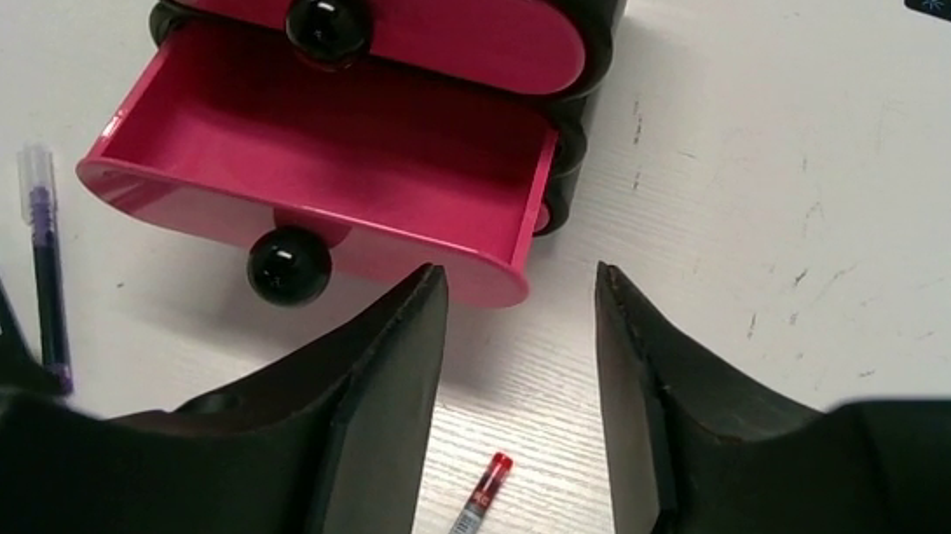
In this picture, the black round knob seen at 290,257 is left of the gripper or right? left
quick check: the marker seen at 37,173 left or right of the tool tip left
With 0.1 m more along my pointing direction, would I still be short of the black round knob seen at 290,257? no
